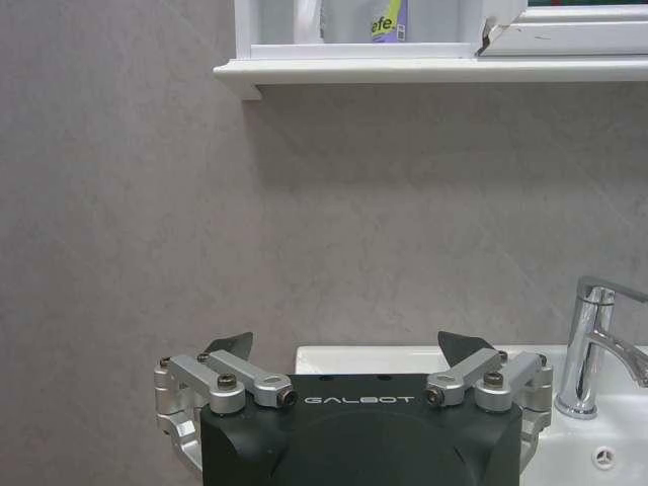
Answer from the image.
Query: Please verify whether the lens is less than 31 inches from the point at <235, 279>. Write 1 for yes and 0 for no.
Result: 1
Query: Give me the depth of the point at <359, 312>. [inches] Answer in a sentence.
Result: Its depth is about 23.9 inches.
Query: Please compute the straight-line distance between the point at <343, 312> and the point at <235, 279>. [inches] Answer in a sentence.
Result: I get 6.7 inches.
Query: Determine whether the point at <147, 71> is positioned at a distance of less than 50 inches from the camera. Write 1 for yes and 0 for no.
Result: 1
